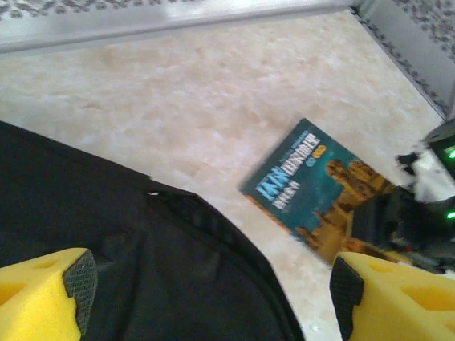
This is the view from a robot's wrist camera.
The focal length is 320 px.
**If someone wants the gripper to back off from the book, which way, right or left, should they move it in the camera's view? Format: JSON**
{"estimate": "left"}

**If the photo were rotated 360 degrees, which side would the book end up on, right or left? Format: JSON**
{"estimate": "right"}

